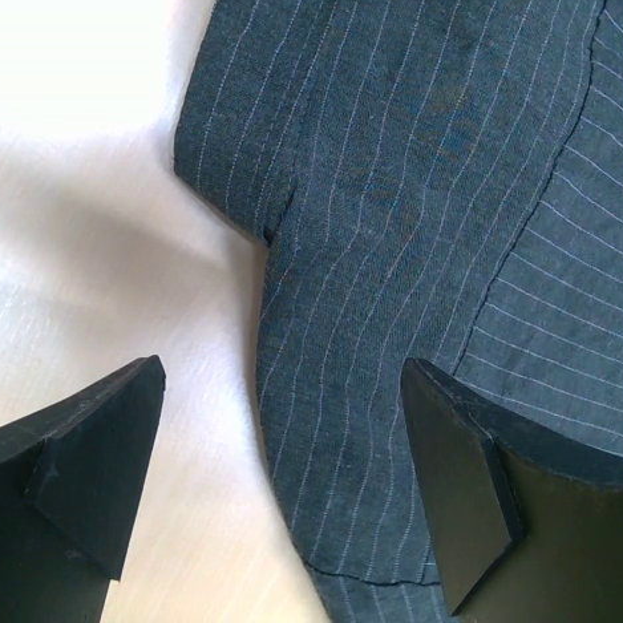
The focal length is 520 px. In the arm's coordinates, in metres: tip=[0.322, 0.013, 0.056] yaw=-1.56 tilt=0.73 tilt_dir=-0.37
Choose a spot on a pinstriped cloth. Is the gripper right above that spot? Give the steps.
Pinstriped cloth: pixel (476, 177)
Spot straight below the gripper: (247, 331)
Error right in the image ≈ 0.087 m
Error up in the image ≈ 0.055 m
Image right, in the arm's axes = (cos(yaw), sin(yaw)) = (cos(-1.56), sin(-1.56)) = (0.011, -1.000)
Image up, in the arm's axes = (-sin(yaw), cos(yaw)) = (1.000, 0.011)
Move = error right × image right + error up × image up = 0.087 × (0.011, -1.000) + 0.055 × (1.000, 0.011) = (0.056, -0.086) m
New position = tip + move = (0.322, 0.013) + (0.056, -0.086) = (0.378, -0.073) m
Distance to move = √(0.056² + (-0.086)²) = 0.103 m
Lined up (within 0.02 m)? 0.103 ≥ 0.02, so no
